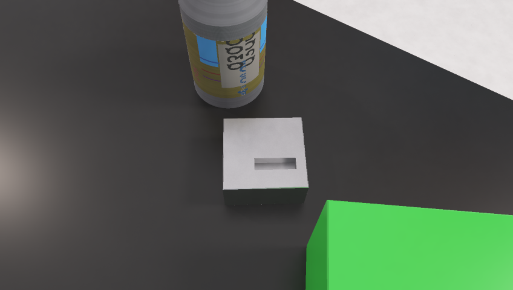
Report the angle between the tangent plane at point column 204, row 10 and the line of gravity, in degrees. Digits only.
34
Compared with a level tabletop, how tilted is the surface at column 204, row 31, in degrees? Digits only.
90
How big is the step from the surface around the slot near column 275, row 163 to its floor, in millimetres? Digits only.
8
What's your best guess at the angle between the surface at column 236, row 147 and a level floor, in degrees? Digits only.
0
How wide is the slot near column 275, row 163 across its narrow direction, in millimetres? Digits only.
9
